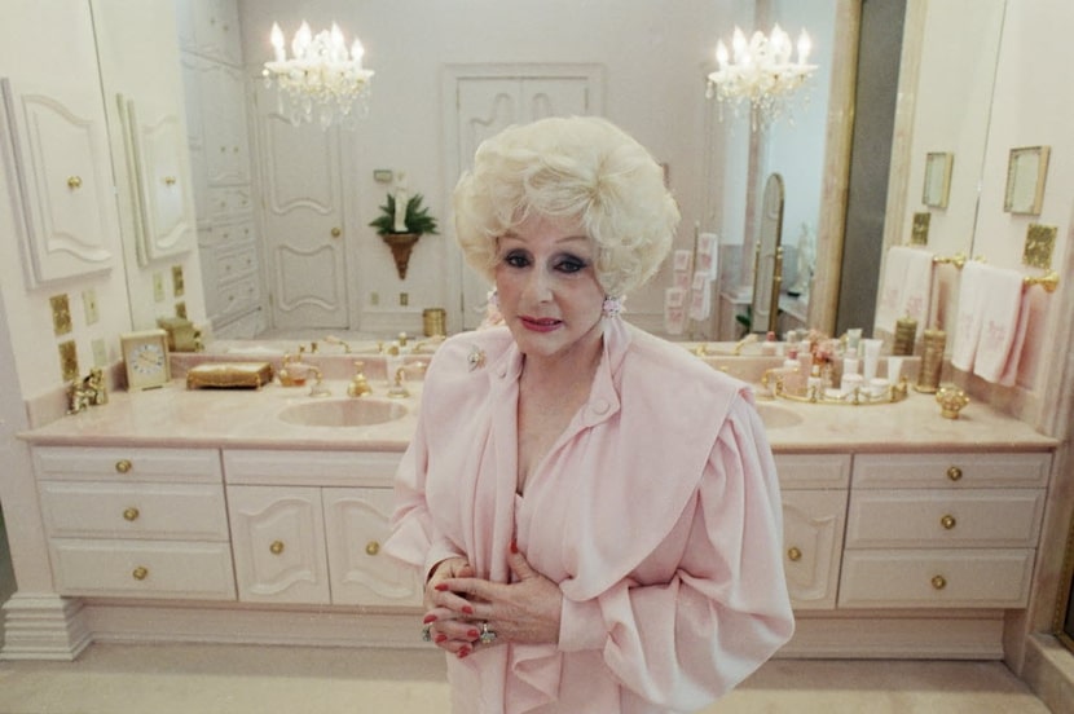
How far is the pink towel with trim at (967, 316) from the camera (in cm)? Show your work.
Opposite edges: (975, 261), (962, 371)
Physical span ≈ 36.8 cm
Span in the image = √((975 − 962)² + (371 − 261)²) = 111 px
Focal length ≈ 730 px
Distance from the camera = focal length × physical span / span in the image = 730 × 36.8 / 111 = 242.0 cm
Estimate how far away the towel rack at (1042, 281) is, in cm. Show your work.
Opposite edges: (1025, 276), (1058, 284)
Physical span ≈ 10.0 cm
Span in the image = √((1058 − 1025)² + (284 − 276)²) = 34 px
Distance from the camera = focal length × physical span / span in the image = 730 × 10.0 / 34 = 214.7 cm
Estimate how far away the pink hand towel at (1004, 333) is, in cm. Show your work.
Opposite edges: (1011, 269), (994, 383)
Physical span ≈ 36.1 cm
Span in the image = √((1011 − 994)² + (383 − 269)²) = 115 px
Distance from the camera = focal length × physical span / span in the image = 730 × 36.1 / 115 = 229.2 cm
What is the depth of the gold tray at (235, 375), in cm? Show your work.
Opposite edges: (186, 375), (273, 375)
Physical span ≈ 32.1 cm
Span in the image = 273 − 186 = 87 px
Distance from the camera = focal length × physical span / span in the image = 730 × 32.1 / 87 = 269.3 cm
